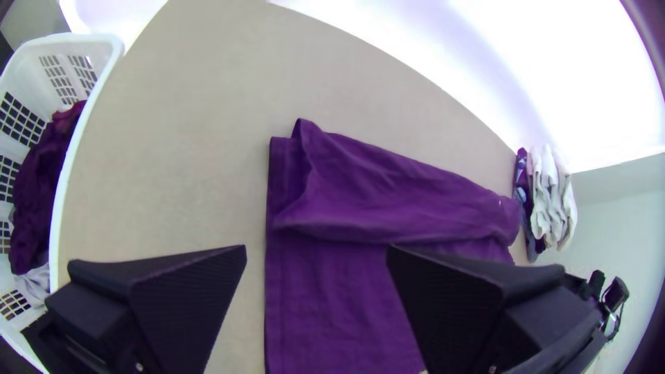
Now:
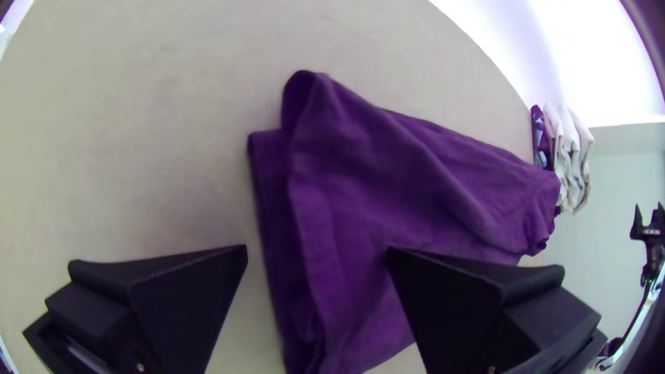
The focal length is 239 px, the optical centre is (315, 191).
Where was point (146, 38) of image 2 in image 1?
[227, 85]
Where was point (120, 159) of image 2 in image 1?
[211, 137]
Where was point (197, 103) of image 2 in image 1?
[250, 121]
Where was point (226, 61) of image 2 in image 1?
[264, 105]
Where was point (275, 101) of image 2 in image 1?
[284, 126]
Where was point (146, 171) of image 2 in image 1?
[222, 145]
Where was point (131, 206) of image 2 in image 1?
[212, 157]
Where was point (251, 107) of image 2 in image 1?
[273, 127]
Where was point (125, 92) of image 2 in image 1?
[216, 109]
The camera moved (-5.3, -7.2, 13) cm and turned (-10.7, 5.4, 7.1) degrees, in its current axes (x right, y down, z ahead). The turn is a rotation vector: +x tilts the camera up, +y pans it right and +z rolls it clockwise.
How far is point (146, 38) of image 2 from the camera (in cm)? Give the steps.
In image 1: (227, 85)
Lens distortion: too large to triangulate
Depth by eye ≈ 8.8 cm
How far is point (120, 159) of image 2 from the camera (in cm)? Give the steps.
In image 1: (211, 137)
Lens distortion: too large to triangulate
Depth by eye ≈ 8.7 cm
